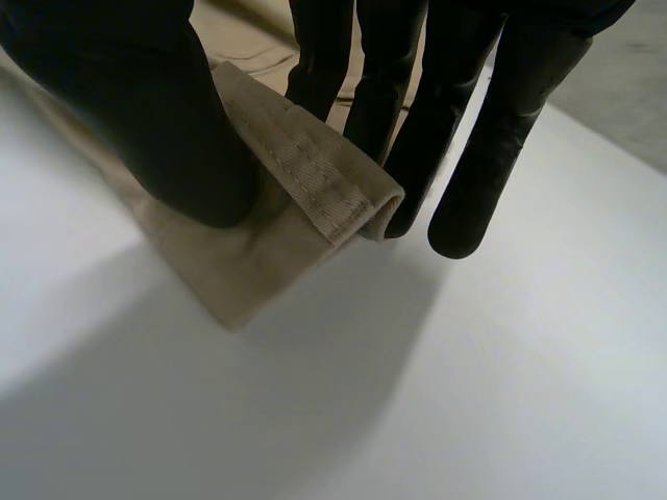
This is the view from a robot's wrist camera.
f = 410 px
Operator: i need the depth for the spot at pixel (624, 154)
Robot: It's about 55.3 cm away.
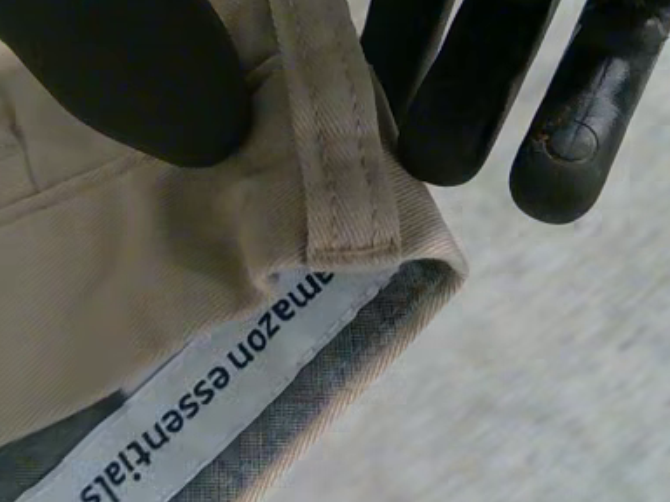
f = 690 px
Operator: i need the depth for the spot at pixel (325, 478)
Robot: It's about 53.7 cm away.
